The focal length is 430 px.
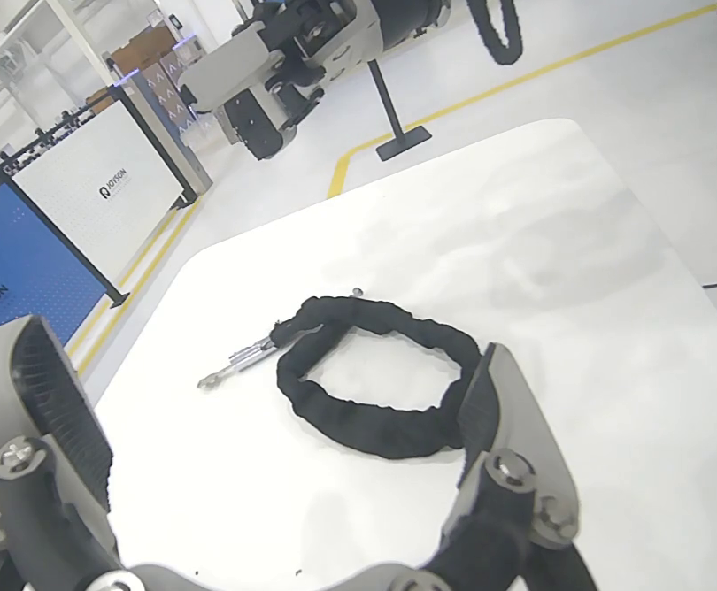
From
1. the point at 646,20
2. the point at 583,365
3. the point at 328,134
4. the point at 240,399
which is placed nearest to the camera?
the point at 583,365

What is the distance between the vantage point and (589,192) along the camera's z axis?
1.374 feet

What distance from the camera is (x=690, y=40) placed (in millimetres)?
2108

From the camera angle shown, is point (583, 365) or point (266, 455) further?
point (266, 455)

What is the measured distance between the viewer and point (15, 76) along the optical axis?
4216mm

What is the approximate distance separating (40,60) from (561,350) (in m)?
6.03

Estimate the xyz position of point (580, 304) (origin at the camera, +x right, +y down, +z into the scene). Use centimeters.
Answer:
(15.3, 0.7, 32.8)

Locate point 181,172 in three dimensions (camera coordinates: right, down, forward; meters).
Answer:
(-1.549, -1.103, 3.590)

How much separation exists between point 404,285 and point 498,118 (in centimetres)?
224.0

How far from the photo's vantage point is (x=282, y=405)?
359 millimetres

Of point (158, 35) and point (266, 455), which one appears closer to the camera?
point (266, 455)

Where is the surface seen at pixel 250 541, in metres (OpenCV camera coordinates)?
(-0.072, 0.169, 0.272)

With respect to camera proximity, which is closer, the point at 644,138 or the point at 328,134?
the point at 644,138

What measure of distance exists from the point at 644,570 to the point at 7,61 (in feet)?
20.83

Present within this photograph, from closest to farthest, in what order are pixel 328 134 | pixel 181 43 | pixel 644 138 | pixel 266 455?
pixel 266 455, pixel 644 138, pixel 328 134, pixel 181 43

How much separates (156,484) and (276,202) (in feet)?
8.72

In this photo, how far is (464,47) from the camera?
11.467 feet

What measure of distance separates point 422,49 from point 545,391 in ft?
14.25

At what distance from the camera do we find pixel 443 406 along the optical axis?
29.3cm

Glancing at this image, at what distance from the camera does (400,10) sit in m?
0.25

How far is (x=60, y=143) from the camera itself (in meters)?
2.60

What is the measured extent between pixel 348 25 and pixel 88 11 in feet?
18.47

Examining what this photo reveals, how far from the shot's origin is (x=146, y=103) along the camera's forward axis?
3.27m
